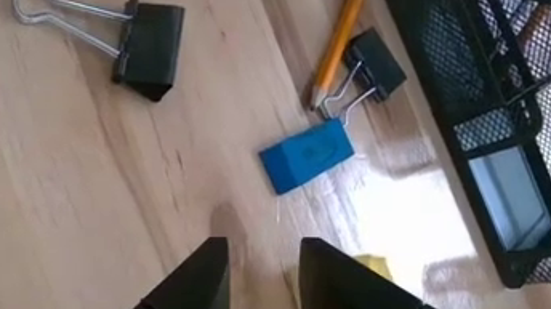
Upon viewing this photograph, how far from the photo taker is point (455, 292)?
0.912 feet

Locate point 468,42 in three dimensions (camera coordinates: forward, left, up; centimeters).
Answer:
(30.6, -10.7, 6.3)

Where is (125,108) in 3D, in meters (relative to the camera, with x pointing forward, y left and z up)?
(0.174, 0.051, 0.016)

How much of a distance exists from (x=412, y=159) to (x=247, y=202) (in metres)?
0.119

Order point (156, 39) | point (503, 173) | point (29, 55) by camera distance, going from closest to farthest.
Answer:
point (29, 55) < point (156, 39) < point (503, 173)

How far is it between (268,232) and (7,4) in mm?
121

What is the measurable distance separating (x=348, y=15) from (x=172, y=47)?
4.82 inches

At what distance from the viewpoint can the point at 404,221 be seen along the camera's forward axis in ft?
0.867

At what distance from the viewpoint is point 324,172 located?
0.234 metres

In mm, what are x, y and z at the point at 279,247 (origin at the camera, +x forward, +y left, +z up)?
(203, -1, -36)

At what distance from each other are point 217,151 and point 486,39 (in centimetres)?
18.9

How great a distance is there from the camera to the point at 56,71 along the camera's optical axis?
0.525ft

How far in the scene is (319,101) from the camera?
0.240 m

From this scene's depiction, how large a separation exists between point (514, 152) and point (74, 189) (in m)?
0.308

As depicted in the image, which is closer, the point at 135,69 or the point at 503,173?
the point at 135,69

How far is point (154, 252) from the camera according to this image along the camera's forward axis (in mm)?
166

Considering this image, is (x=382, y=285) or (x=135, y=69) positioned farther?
(x=135, y=69)

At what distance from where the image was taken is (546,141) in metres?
0.386

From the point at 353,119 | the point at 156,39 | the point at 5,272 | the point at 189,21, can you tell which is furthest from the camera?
the point at 353,119

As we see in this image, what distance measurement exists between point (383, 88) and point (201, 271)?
197mm

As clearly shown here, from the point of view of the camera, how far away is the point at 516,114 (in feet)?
0.966

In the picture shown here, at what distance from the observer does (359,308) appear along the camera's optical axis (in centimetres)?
7.4

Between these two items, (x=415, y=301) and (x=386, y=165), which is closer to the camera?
(x=415, y=301)
